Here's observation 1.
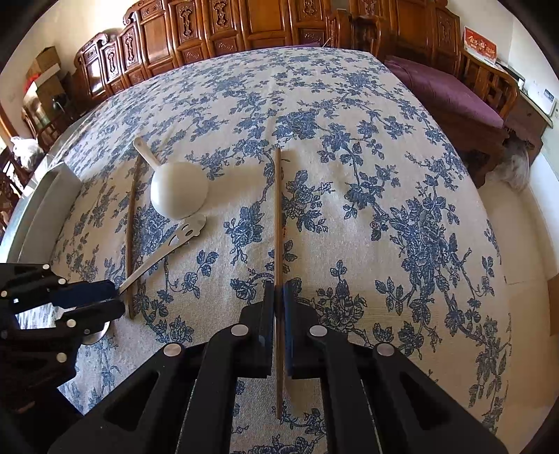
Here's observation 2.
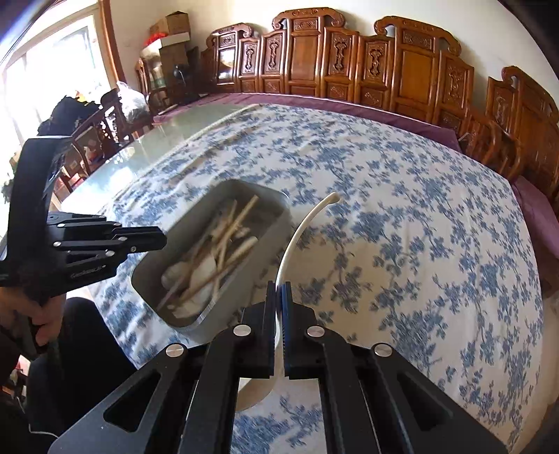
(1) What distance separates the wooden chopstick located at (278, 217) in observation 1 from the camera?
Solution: The scene depth at the wooden chopstick located at (278, 217) in observation 1 is 6.0 in.
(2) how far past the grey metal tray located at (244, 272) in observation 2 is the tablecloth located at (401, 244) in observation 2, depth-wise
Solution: With the grey metal tray located at (244, 272) in observation 2 set to zero depth, the tablecloth located at (401, 244) in observation 2 sits at 2.1 in.
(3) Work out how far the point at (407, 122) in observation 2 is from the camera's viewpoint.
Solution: Looking through the camera, the point at (407, 122) in observation 2 is about 33.3 in away.
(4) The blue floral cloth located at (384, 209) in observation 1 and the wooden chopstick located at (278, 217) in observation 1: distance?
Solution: A string stretched from the blue floral cloth located at (384, 209) in observation 1 to the wooden chopstick located at (278, 217) in observation 1 would measure 3.2 in.
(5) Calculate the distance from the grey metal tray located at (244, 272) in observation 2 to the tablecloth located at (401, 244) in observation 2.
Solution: The grey metal tray located at (244, 272) in observation 2 and the tablecloth located at (401, 244) in observation 2 sit about 8.6 in from each other.
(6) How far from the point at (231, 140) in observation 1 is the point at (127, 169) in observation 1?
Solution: In the real scene, the point at (127, 169) in observation 1 and the point at (231, 140) in observation 1 are separated by 5.7 in, point to point.
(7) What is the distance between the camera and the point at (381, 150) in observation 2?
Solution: The scene depth at the point at (381, 150) in observation 2 is 17.3 in.
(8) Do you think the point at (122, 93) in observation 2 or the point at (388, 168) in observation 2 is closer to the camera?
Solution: Between the point at (388, 168) in observation 2 and the point at (122, 93) in observation 2, the nearer to the camera turns out to be the point at (388, 168) in observation 2.
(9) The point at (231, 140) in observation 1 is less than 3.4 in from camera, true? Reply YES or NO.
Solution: NO.
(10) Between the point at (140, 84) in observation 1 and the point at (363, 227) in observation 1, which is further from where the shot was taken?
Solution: As for the point at (363, 227) in observation 1 and the point at (140, 84) in observation 1, the farther away is the point at (140, 84) in observation 1.
